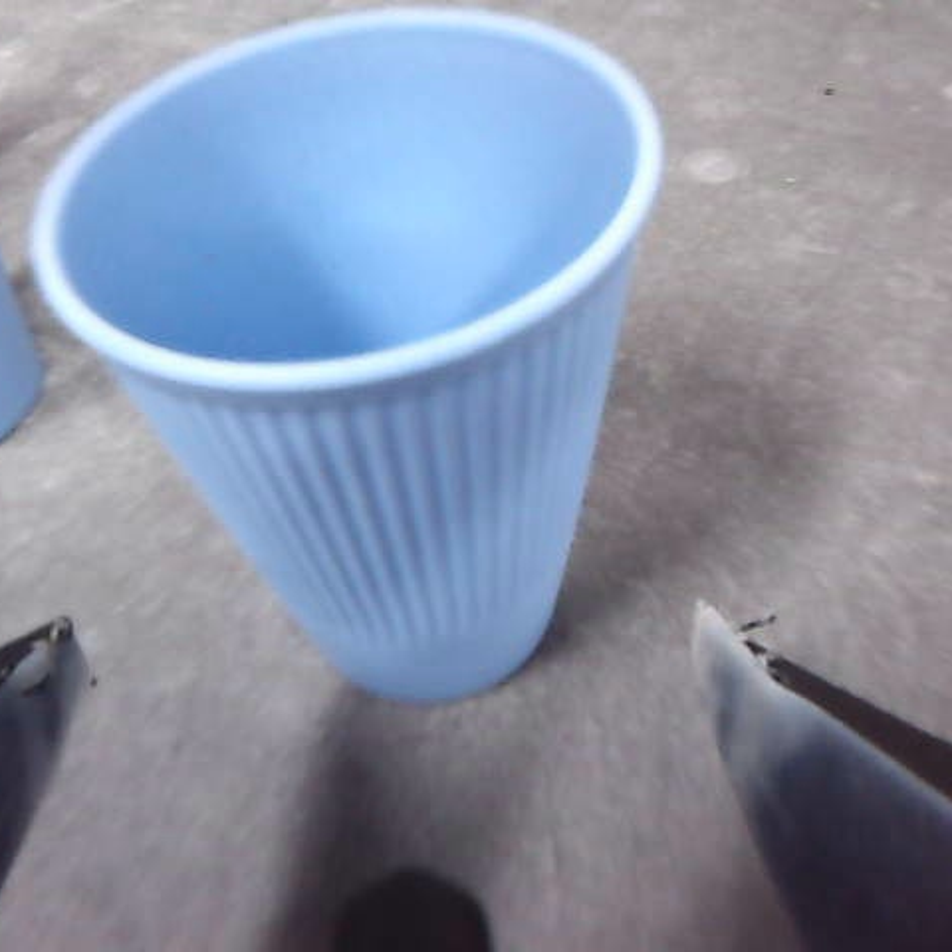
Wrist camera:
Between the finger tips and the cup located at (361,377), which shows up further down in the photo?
the finger tips
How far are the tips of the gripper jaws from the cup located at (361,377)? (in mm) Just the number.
52
